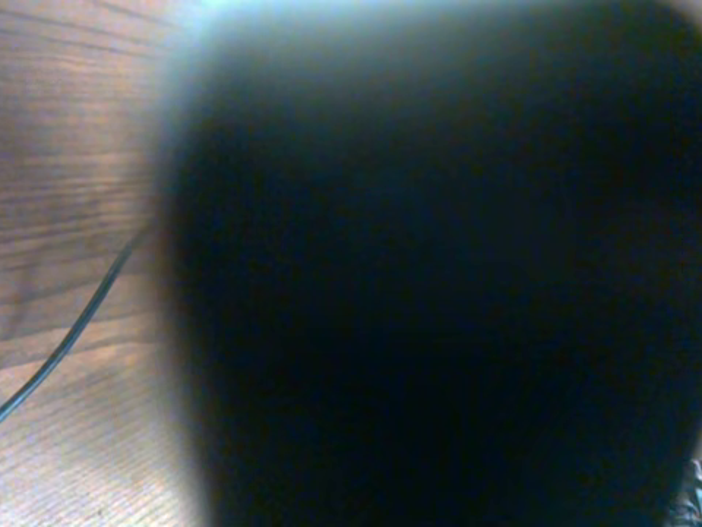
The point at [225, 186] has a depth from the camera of 35.9 centimeters.
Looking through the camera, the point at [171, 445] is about 30.7 centimeters away.
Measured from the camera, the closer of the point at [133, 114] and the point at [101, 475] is the point at [101, 475].
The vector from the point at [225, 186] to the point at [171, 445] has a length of 18.0 centimeters.
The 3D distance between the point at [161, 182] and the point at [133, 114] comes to 4.7 centimeters.
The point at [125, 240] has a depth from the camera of 31.0 centimeters.
